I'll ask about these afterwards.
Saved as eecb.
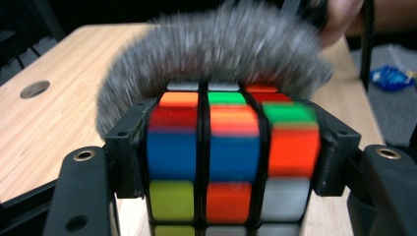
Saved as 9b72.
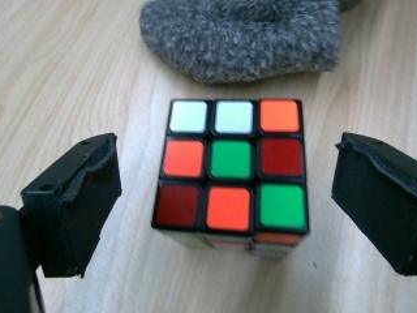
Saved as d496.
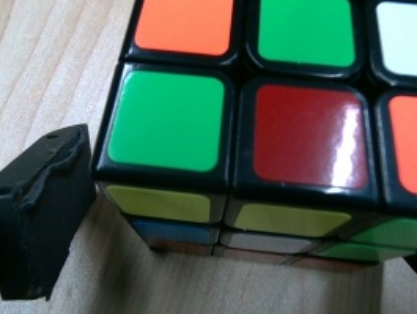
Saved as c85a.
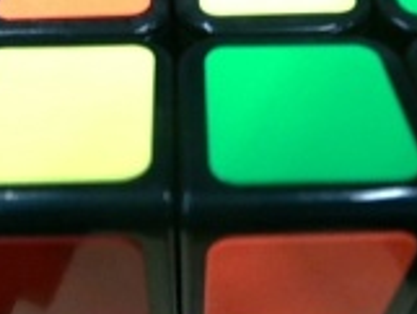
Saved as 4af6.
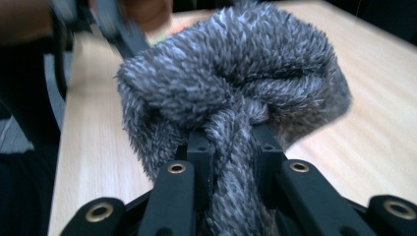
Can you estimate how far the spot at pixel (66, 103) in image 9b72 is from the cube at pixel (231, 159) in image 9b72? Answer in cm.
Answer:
distance from the cube at pixel (231, 159) in image 9b72 to the spot at pixel (66, 103) in image 9b72 is roughly 15.3 centimeters
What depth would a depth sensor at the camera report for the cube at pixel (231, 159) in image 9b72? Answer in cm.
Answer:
Judging by eye, the cube at pixel (231, 159) in image 9b72 is 10.7 centimeters from the camera.
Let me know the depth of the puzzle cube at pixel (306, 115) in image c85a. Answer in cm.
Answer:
Relative to the camera, the puzzle cube at pixel (306, 115) in image c85a sits at a depth of 5.4 centimeters.
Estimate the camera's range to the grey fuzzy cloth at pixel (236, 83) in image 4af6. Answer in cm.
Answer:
The image puts the grey fuzzy cloth at pixel (236, 83) in image 4af6 at a depth of 9.1 centimeters.
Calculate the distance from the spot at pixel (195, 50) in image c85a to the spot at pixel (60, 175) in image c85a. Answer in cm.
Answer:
The 3D distance between the spot at pixel (195, 50) in image c85a and the spot at pixel (60, 175) in image c85a comes to 2.0 centimeters.
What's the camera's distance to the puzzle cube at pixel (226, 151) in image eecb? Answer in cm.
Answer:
The distance between the lens and the puzzle cube at pixel (226, 151) in image eecb is 7.0 centimeters.
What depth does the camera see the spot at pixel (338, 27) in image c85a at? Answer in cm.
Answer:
The estimated depth of the spot at pixel (338, 27) in image c85a from the camera is 6.2 centimeters.
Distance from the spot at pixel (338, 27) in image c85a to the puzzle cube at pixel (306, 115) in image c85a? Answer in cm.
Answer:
The distance from the puzzle cube at pixel (306, 115) in image c85a to the spot at pixel (338, 27) in image c85a is 1.4 centimeters.
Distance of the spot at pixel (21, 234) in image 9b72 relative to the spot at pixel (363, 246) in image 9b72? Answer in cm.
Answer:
The segment joining the spot at pixel (363, 246) in image 9b72 and the spot at pixel (21, 234) in image 9b72 has a length of 14.6 centimeters.
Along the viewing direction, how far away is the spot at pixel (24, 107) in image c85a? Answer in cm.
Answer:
The spot at pixel (24, 107) in image c85a sits 5.4 centimeters from the camera.
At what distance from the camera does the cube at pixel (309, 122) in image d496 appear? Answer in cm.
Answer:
The depth of the cube at pixel (309, 122) in image d496 is 5.2 centimeters.
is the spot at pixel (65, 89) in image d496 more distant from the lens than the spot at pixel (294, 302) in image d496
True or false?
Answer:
True.
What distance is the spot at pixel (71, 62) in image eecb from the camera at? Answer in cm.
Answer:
The distance from the camera to the spot at pixel (71, 62) in image eecb is 42.7 centimeters.
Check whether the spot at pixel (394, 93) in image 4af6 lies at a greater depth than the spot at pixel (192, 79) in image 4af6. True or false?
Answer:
True.
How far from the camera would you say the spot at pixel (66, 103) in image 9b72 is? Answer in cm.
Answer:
The camera is separated from the spot at pixel (66, 103) in image 9b72 by 20.5 centimeters.
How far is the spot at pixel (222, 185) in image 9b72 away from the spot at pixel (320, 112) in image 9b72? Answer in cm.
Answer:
The estimated distance from the spot at pixel (320, 112) in image 9b72 to the spot at pixel (222, 185) in image 9b72 is 10.6 centimeters.
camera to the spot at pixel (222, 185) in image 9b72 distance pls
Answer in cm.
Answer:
Measured from the camera, the spot at pixel (222, 185) in image 9b72 is 10.4 centimeters away.
